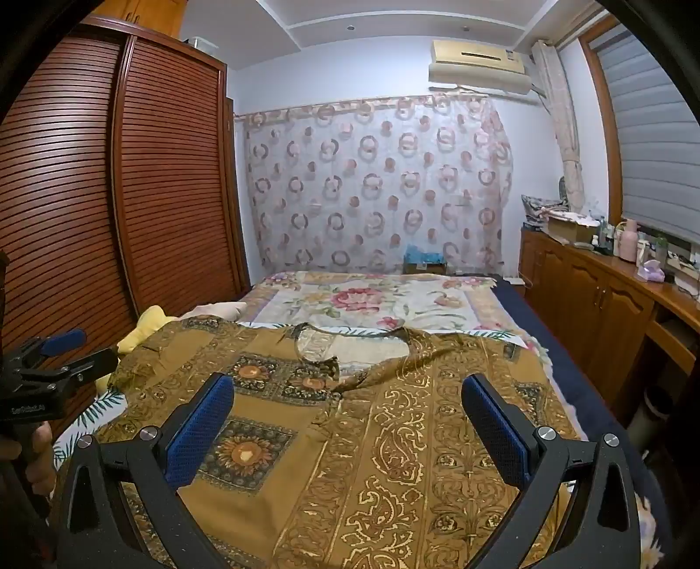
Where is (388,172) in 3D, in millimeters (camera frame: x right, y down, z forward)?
(307, -1000, 1955)

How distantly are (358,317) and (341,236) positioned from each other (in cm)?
123.0

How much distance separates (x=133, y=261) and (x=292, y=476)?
950 mm

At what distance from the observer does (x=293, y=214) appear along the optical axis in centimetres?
219.7

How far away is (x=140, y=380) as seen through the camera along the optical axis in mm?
316

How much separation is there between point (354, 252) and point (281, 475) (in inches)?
82.48

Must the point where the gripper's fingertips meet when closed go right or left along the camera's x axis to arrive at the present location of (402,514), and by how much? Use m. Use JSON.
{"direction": "right", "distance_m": 0.043}

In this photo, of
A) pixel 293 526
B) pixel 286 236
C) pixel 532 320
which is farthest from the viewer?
pixel 286 236

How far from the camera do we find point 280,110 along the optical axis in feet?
6.105

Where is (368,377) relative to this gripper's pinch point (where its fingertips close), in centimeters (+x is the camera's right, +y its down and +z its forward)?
(2.3, 6.6, 21.3)

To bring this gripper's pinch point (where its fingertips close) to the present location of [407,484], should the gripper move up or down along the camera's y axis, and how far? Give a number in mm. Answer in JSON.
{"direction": "down", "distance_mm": 130}

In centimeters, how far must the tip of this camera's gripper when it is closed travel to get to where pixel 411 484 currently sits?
15.6

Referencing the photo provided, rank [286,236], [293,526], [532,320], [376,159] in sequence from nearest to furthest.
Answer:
[293,526] → [532,320] → [376,159] → [286,236]

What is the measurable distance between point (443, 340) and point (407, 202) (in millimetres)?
1830

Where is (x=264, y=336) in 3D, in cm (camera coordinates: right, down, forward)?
(-15.3, 6.7, 46.5)

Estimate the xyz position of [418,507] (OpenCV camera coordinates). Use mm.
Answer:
(58, 176, 173)

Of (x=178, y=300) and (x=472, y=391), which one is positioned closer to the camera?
(x=472, y=391)

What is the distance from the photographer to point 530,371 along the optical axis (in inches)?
12.39

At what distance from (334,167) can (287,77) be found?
1020mm

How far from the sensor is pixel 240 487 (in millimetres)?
196

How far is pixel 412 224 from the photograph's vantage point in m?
2.073

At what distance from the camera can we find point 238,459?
22.9 cm

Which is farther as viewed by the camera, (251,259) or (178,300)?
(251,259)

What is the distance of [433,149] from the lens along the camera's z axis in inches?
71.48

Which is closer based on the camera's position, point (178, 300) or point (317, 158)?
point (178, 300)

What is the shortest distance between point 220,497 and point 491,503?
24.6cm

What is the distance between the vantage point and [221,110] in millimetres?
1097
